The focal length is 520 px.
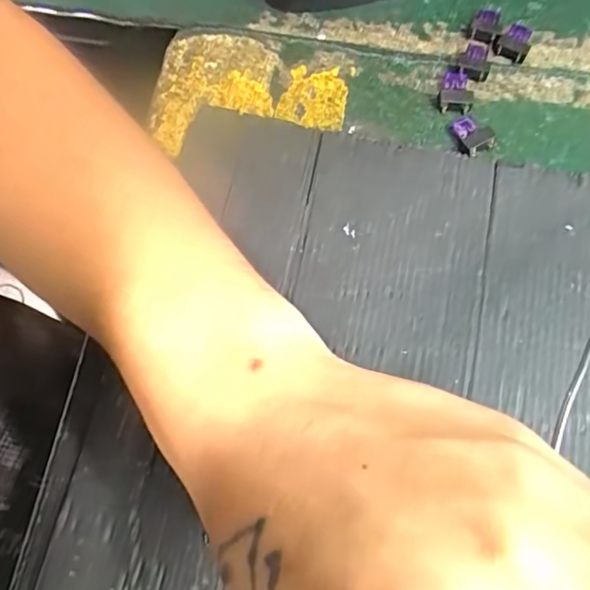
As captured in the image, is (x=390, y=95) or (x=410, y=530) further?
(x=390, y=95)

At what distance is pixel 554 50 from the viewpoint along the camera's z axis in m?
0.270

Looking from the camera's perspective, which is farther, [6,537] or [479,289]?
[6,537]

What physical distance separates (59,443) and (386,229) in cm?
16.5

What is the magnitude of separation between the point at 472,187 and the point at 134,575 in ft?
0.700

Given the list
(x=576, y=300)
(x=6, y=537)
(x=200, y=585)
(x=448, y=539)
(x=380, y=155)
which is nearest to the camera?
(x=448, y=539)

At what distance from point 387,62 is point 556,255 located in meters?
0.128

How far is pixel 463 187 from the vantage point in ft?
0.787

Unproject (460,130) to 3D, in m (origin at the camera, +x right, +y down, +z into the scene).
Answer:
(0.080, -0.080, 0.251)

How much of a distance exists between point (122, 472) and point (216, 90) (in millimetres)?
183

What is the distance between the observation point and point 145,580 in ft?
0.630

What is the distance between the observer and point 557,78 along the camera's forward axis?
0.264 metres

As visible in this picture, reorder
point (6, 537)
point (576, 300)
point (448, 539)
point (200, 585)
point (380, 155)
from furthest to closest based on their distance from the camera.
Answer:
1. point (6, 537)
2. point (380, 155)
3. point (576, 300)
4. point (200, 585)
5. point (448, 539)

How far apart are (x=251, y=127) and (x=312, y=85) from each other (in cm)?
4.1

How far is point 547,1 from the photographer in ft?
0.925

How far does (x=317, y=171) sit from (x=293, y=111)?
0.038m

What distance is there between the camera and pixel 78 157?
0.186m

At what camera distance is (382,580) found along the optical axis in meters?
0.100

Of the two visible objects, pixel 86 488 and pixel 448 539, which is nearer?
pixel 448 539

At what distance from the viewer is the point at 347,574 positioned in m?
0.103

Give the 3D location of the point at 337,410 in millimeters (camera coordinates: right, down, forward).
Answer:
(11, 30, 135)

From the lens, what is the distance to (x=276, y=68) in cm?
26.5

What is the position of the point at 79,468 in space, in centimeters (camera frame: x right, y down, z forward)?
(-8.4, 6.8, 20.3)
